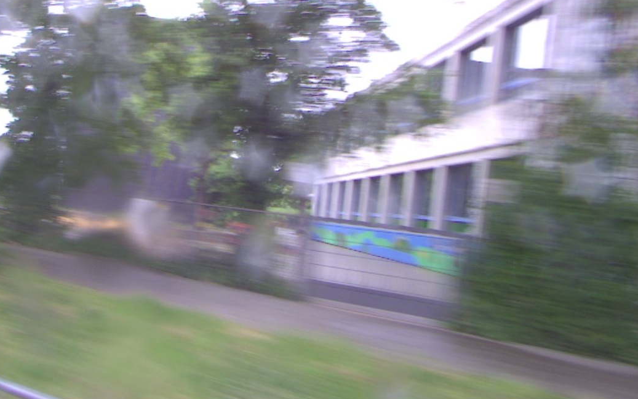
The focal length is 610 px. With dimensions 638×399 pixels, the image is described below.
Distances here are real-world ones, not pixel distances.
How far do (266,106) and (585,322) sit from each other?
5.40 m

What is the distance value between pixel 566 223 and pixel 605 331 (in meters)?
1.32

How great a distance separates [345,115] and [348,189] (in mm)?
20734

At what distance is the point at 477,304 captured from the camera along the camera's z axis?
8.46 m

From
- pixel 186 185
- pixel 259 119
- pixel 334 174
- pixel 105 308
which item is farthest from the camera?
pixel 186 185

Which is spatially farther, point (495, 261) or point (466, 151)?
point (466, 151)

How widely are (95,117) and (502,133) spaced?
10.9 metres

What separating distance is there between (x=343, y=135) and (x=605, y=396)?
684 cm

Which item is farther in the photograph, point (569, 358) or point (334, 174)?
point (334, 174)

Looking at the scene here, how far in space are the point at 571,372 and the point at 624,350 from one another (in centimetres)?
153

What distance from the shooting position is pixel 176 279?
988 centimetres

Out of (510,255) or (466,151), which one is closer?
(510,255)

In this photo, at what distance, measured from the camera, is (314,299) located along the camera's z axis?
1024 centimetres

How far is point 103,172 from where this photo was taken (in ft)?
41.5

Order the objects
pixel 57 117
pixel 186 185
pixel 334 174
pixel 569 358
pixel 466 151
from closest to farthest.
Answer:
pixel 569 358 → pixel 57 117 → pixel 466 151 → pixel 334 174 → pixel 186 185

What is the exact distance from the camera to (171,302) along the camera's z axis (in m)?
7.76

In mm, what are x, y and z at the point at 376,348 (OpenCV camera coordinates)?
(585, 1523, 6594)

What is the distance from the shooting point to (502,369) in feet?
21.4

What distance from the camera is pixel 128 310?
22.3 feet

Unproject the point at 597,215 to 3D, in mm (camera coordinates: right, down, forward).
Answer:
(3337, 201, 8030)

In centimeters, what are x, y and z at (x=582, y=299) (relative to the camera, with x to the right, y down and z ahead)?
(313, 117, 791)

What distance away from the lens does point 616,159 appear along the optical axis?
8.07m

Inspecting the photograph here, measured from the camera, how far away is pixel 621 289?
26.2ft
